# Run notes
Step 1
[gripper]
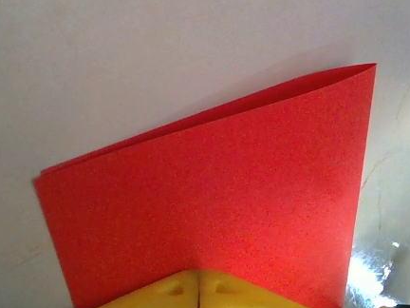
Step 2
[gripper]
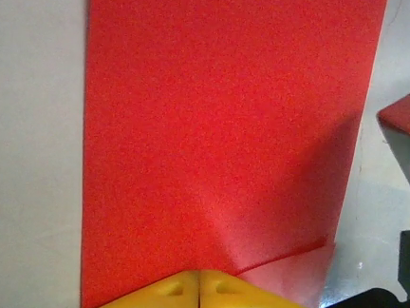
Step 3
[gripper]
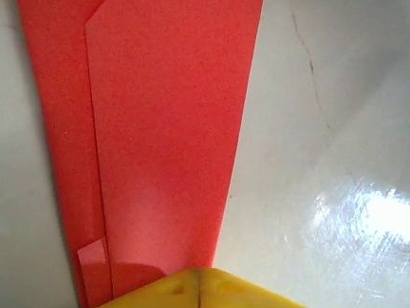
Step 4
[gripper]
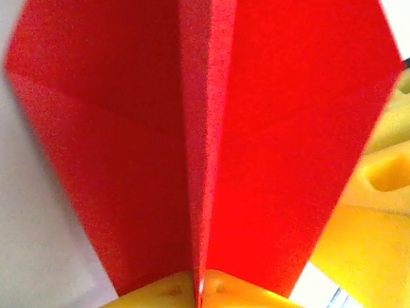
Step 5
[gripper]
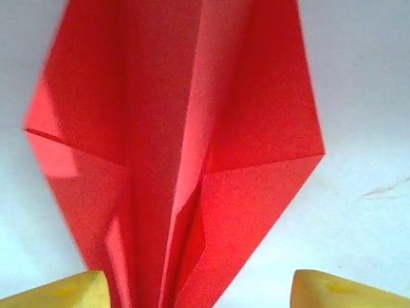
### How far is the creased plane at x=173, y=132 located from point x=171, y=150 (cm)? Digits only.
0.7

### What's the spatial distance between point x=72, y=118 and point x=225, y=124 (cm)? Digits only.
6.1

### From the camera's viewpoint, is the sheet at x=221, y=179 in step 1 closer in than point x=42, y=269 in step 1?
nope

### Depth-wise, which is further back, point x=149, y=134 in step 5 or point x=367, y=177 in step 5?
point x=367, y=177 in step 5

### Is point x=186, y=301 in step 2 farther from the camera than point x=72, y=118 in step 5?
nope

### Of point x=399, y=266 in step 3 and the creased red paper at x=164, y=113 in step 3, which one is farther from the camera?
point x=399, y=266 in step 3

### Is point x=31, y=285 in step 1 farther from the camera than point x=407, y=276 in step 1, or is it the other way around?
point x=407, y=276 in step 1

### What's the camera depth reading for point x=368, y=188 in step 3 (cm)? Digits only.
15.9

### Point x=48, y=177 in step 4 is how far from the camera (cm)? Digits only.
7.7

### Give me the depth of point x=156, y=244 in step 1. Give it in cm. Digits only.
8.2

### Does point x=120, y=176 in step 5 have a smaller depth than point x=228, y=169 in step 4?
nope

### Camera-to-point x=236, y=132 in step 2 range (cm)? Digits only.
9.4

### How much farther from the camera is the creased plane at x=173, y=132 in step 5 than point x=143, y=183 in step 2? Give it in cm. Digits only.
6.6

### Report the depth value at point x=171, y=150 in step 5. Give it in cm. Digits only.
14.1

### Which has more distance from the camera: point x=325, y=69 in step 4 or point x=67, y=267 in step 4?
point x=67, y=267 in step 4

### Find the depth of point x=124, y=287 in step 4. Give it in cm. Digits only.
8.7

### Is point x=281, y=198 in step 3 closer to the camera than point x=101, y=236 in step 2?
nope

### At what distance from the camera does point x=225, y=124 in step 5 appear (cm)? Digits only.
15.6

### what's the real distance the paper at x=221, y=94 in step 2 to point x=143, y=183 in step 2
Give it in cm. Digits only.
2.8

